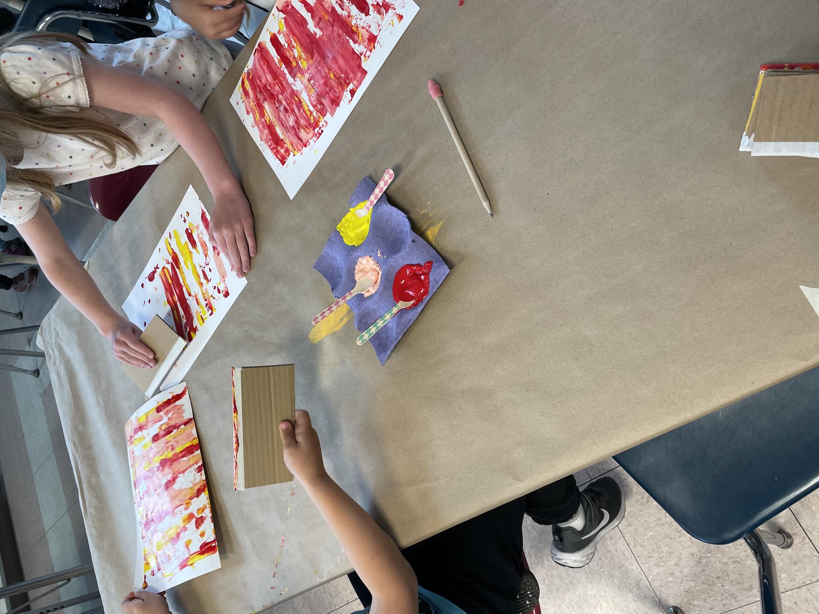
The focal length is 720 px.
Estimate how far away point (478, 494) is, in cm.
78.6
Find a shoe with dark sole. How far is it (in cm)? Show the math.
Pixel: (594, 527)
Edge pixels: (561, 564), (617, 483)
Span in pixels = √((617 - 561)² + (564 - 483)²) = 98 px
True span ≈ 18.3 cm
Depth = focal length · true span / span in pixels = 720 · 18.3 / 98 = 134.4 cm
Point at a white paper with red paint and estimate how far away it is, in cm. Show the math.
Pixel: (169, 493)
Edge pixels: (163, 392), (176, 585)
Span in pixels = √((176 - 163)² + (585 - 392)²) = 193 px
True span ≈ 28.2 cm
Depth = focal length · true span / span in pixels = 720 · 28.2 / 193 = 105.2 cm
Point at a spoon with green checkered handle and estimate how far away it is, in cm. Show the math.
Pixel: (382, 321)
Edge pixels: (355, 342), (413, 300)
Span in pixels = √((413 - 355)² + (342 - 300)²) = 72 px
True span ≈ 8.5 cm
Depth = focal length · true span / span in pixels = 720 · 8.5 / 72 = 85.0 cm
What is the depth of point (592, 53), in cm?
72.9
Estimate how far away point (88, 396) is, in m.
1.19
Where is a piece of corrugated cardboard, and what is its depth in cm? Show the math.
Pixel: (264, 421)
Edge pixels: (260, 485), (268, 368)
Span in pixels = √((268 - 260)² + (485 - 368)²) = 117 px
True span ≈ 14.2 cm
Depth = focal length · true span / span in pixels = 720 · 14.2 / 117 = 87.4 cm
